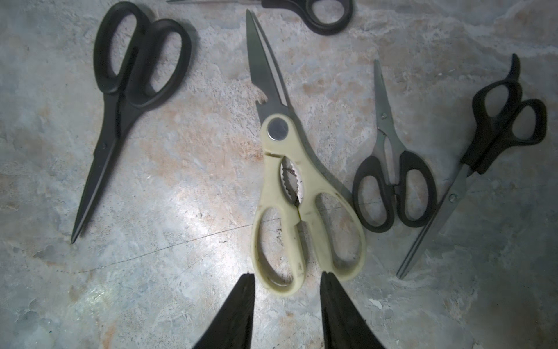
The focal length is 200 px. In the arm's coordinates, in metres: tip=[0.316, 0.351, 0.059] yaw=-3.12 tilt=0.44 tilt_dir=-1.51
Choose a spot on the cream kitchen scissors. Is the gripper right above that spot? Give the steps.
Cream kitchen scissors: pixel (289, 169)
Where the gripper would land: (286, 241)
Error right in the picture ≈ 0.002 m
Error up in the picture ≈ 0.052 m
Picture right, in the arm's axes = (cos(yaw), sin(yaw)) = (cos(-3.12), sin(-3.12)) = (-1.000, -0.022)
Picture up, in the arm's axes = (-sin(yaw), cos(yaw)) = (0.022, -1.000)
Move = error right × picture right + error up × picture up = 0.002 × (-1.000, -0.022) + 0.052 × (0.022, -1.000) = (-0.001, -0.052) m
Target = tip + move = (0.316, 0.351) + (-0.001, -0.052) = (0.315, 0.299) m
Distance to move = √((-0.001)² + (-0.052)²) = 0.052 m
Lined up (within 0.02 m)? 0.052 ≥ 0.02, so no
